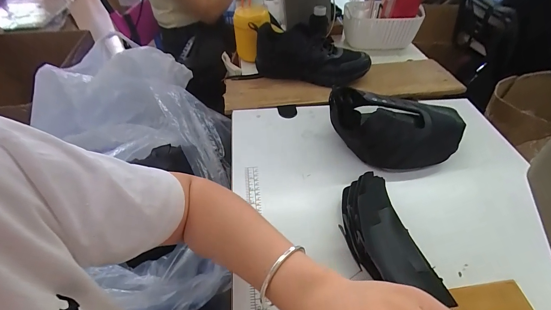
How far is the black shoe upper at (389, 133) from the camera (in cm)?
48.0
